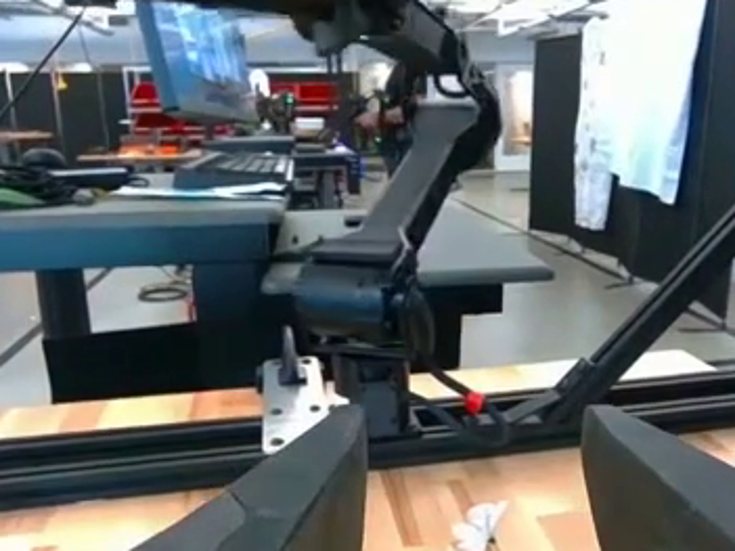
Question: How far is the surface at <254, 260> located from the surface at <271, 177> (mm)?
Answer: 226 mm

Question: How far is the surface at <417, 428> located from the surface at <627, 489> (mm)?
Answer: 425 mm

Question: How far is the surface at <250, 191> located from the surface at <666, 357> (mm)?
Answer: 550 mm

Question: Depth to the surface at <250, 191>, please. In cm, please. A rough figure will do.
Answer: 90 cm

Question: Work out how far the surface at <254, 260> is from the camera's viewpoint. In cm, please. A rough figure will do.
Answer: 80 cm

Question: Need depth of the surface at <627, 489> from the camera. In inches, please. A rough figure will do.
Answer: 3 in

